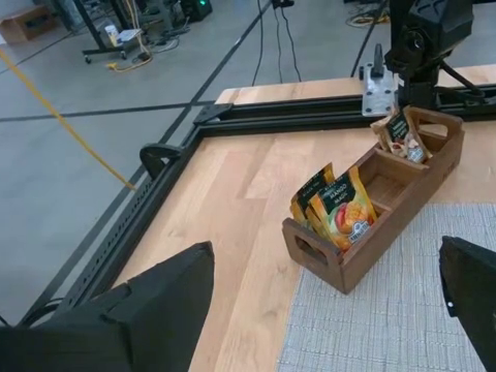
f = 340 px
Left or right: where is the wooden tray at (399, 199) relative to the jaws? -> right
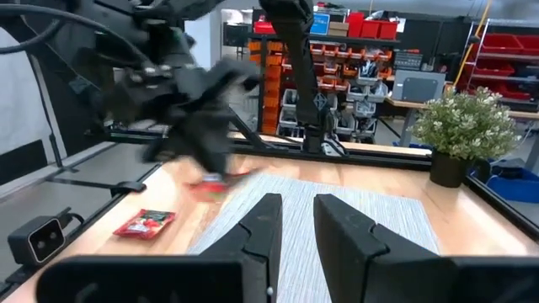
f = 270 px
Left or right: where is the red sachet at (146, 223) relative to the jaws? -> left
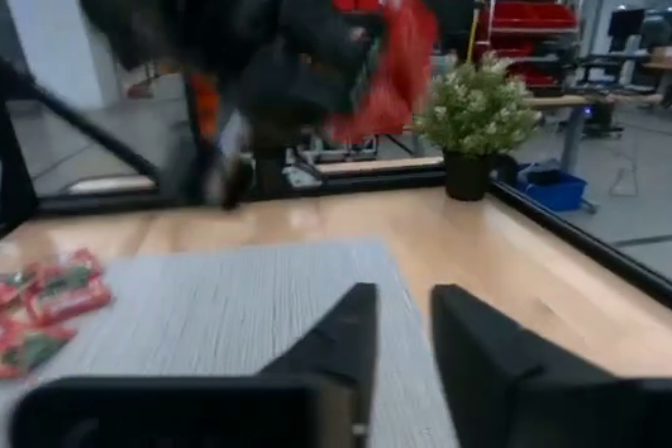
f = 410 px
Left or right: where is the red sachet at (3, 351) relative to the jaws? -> left
